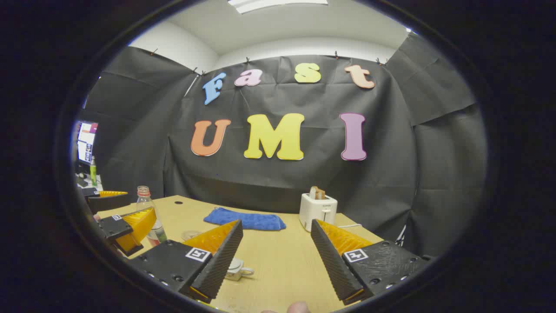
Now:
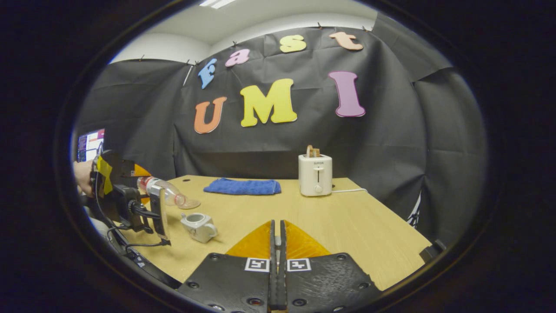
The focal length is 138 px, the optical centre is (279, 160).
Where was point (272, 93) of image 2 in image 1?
[281, 127]
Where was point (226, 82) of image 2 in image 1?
[232, 104]
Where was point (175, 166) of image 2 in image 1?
[164, 183]
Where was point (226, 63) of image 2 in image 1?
[235, 82]
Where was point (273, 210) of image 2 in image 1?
[285, 247]
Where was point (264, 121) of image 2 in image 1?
[269, 155]
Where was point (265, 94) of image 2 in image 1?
[273, 127]
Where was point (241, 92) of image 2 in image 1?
[248, 119]
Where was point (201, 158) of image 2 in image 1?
[194, 180]
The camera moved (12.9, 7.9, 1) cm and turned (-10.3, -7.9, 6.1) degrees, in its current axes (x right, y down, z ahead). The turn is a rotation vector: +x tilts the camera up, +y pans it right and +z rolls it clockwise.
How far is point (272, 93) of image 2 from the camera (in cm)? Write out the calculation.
Match in image 1: (281, 127)
Lens distortion: too large to triangulate
Estimated depth ≈ 75.5 cm
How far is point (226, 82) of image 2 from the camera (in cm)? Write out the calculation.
Match in image 1: (232, 104)
Lens distortion: too large to triangulate
Estimated depth ≈ 87.5 cm
